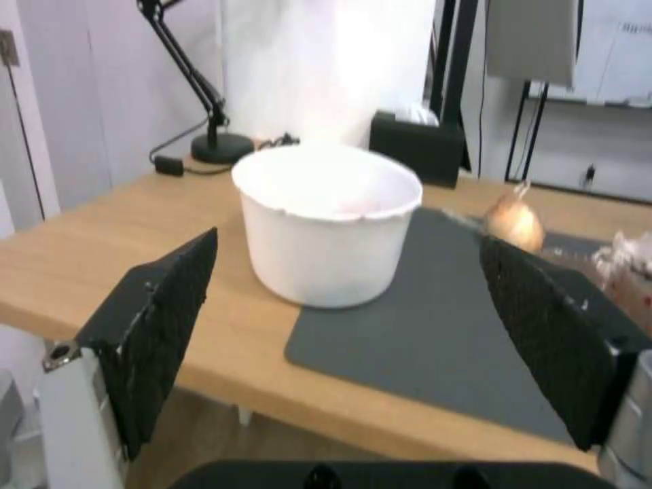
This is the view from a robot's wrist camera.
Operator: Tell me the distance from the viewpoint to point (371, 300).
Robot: 398 mm
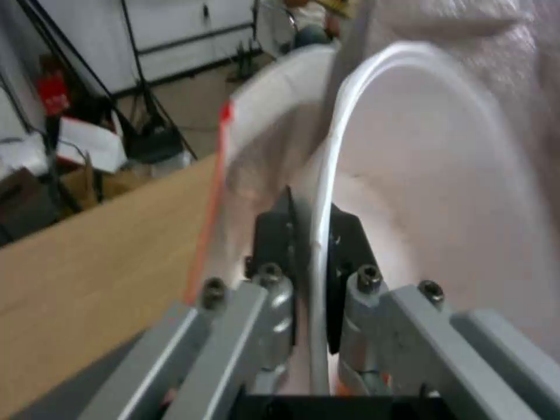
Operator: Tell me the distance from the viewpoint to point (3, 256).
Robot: 462 mm
